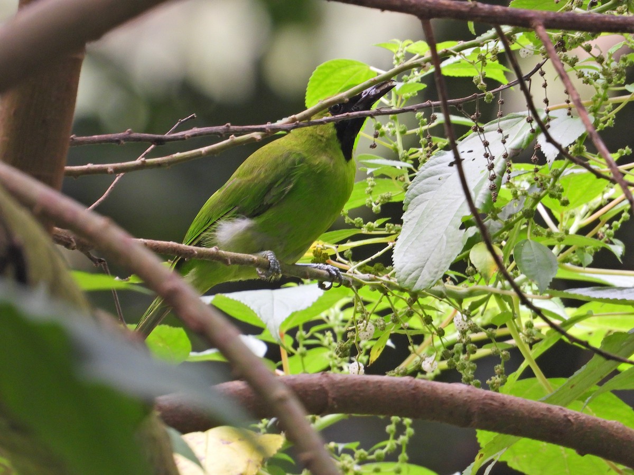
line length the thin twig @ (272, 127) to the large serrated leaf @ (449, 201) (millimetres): 99
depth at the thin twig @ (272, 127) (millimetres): 471
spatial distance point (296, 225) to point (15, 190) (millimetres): 406
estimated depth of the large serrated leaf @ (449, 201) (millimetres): 497
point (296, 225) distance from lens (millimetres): 723
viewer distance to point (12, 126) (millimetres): 381
